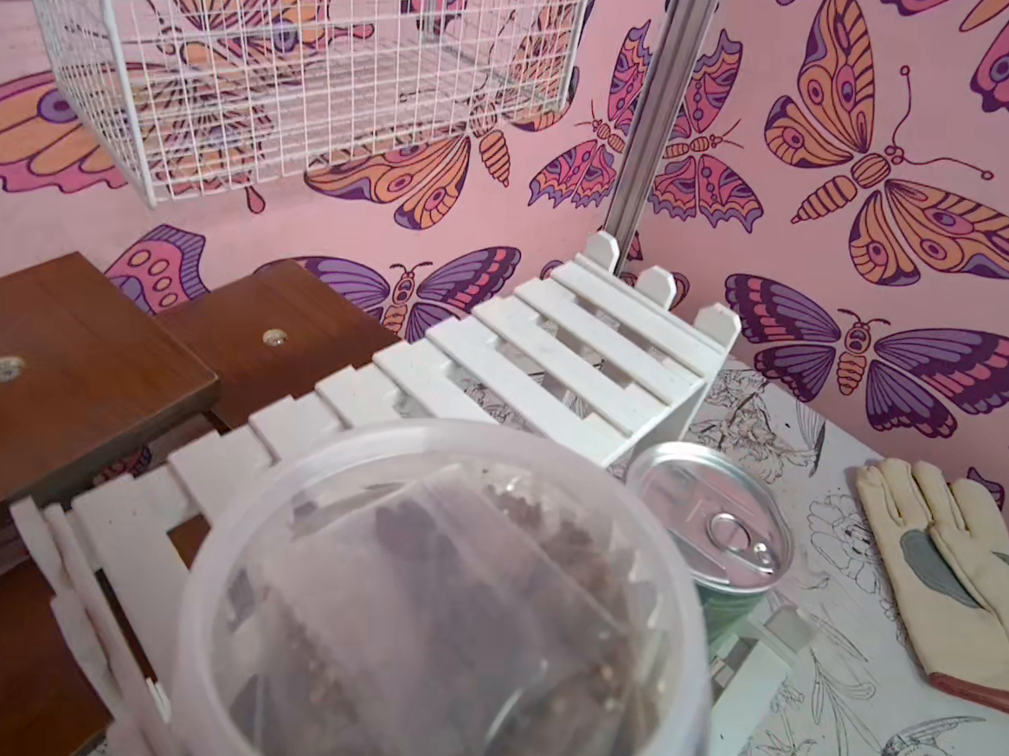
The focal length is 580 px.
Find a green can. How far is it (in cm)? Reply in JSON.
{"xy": [710, 503], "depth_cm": 26.3}
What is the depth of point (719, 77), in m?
0.700
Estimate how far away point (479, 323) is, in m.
0.291
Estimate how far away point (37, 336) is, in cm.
30.8
